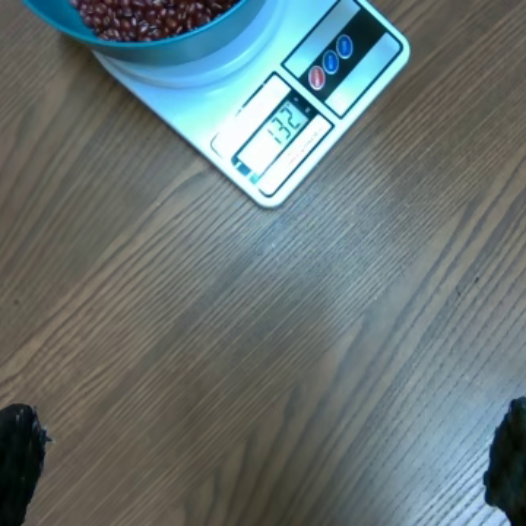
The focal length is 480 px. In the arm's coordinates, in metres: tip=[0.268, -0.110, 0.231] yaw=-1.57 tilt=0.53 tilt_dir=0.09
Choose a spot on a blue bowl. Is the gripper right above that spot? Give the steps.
Blue bowl: at (189, 46)
Going straight down, the gripper lands at: (289, 336)
Offset right in the picture ~ -0.055 m
Offset up in the picture ~ 0.163 m
Picture right, in the arm's axes = (cos(yaw), sin(yaw)) = (cos(-1.57), sin(-1.57)) = (0.001, -1.000)
Picture up, in the arm's axes = (-sin(yaw), cos(yaw)) = (1.000, 0.001)
Move = offset right * picture right + offset up * picture up = -0.055 * (0.001, -1.000) + 0.163 * (1.000, 0.001) = (0.163, 0.055) m
Goal = tip + move = (0.268, -0.110) + (0.163, 0.055) = (0.431, -0.055) m
Distance to move = sqrt(0.163**2 + 0.055**2) = 0.172 m
Lined up (within 0.02 m)? 0.172 >= 0.02, so no
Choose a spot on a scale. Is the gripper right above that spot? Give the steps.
Scale: at (263, 103)
Going straight down, the gripper lands at: (289, 336)
Offset right in the picture ~ -0.018 m
Offset up in the picture ~ 0.158 m
Picture right, in the arm's axes = (cos(yaw), sin(yaw)) = (cos(-1.57), sin(-1.57)) = (0.001, -1.000)
Picture up, in the arm's axes = (-sin(yaw), cos(yaw)) = (1.000, 0.001)
Move = offset right * picture right + offset up * picture up = -0.018 * (0.001, -1.000) + 0.158 * (1.000, 0.001) = (0.158, 0.018) m
Goal = tip + move = (0.268, -0.110) + (0.158, 0.018) = (0.426, -0.092) m
Distance to move = sqrt(0.158**2 + 0.018**2) = 0.159 m
Lined up (within 0.02 m)? 0.159 >= 0.02, so no
